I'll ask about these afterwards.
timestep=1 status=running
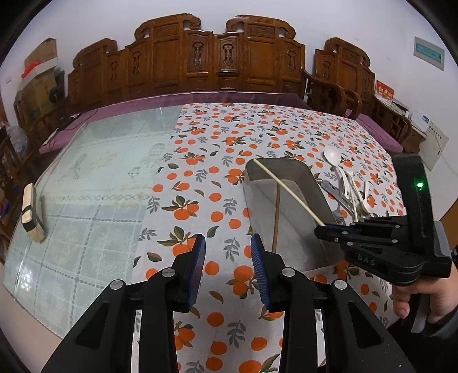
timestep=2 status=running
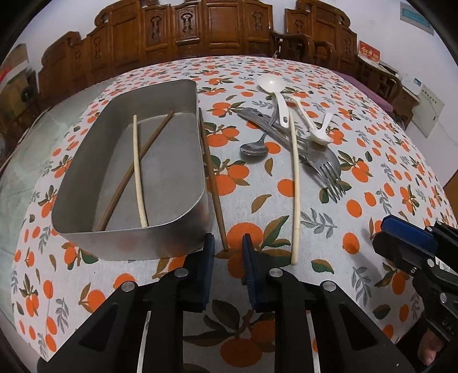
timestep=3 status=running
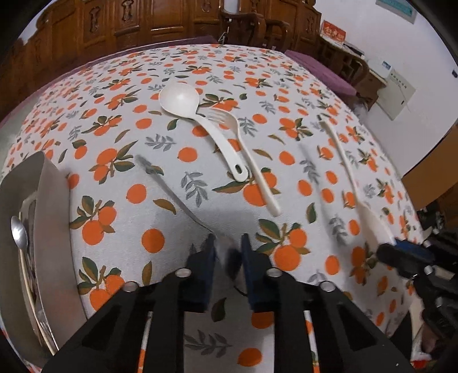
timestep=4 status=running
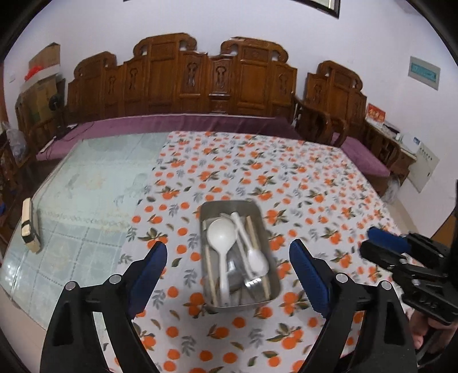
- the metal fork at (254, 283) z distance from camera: 28.9 cm
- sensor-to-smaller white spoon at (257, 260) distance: 30.9 cm
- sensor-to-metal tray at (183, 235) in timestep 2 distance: 9.8 cm
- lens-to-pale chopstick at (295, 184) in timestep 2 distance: 15.9 cm
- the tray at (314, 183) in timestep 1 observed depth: 28.3 cm
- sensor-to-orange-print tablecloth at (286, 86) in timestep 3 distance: 30.8 cm
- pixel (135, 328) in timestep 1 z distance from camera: 16.1 cm
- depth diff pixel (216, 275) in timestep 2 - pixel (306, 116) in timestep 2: -10.7 cm
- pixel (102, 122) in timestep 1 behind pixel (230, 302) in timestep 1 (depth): 38.0 cm
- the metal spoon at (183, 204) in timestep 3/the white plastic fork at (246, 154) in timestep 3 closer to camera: The metal spoon
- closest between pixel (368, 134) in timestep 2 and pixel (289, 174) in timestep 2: Pixel (289, 174) in timestep 2
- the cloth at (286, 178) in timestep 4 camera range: 53.0 cm
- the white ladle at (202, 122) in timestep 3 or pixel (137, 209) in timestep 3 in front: Pixel (137, 209) in timestep 3
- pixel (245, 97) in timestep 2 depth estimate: 27.0 cm
